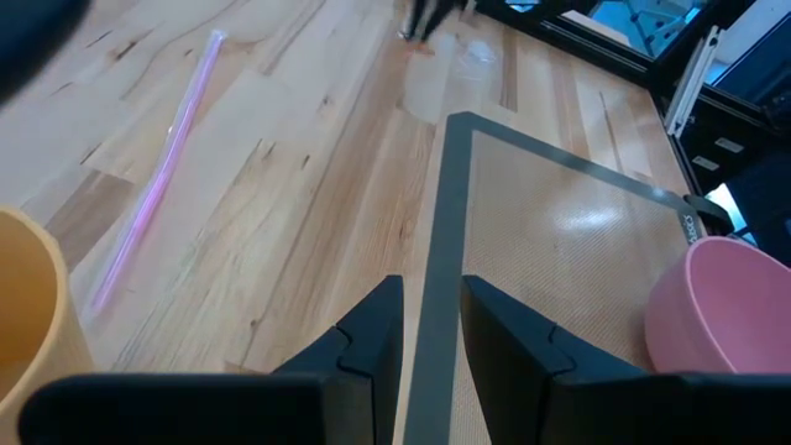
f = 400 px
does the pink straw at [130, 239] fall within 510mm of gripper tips yes
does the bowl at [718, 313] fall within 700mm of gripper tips yes
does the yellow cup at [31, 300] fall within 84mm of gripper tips no
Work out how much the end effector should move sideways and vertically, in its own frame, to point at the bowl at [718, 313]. 266mm to the right and 132mm down
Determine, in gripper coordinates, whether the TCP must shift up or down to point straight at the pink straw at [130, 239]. down
